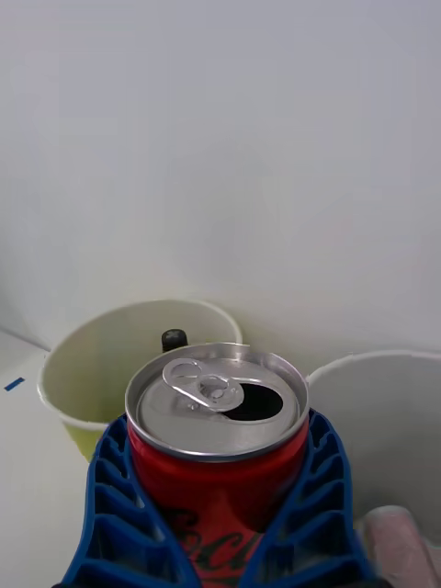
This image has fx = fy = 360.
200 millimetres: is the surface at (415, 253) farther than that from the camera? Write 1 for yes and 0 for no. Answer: 1
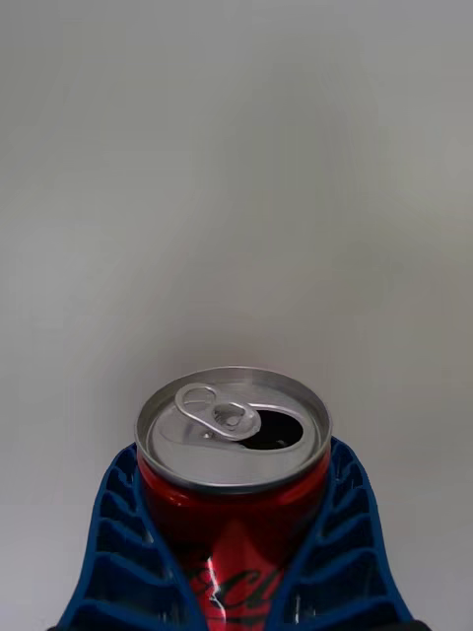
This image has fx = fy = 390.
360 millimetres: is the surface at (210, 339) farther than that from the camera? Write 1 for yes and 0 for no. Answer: 0
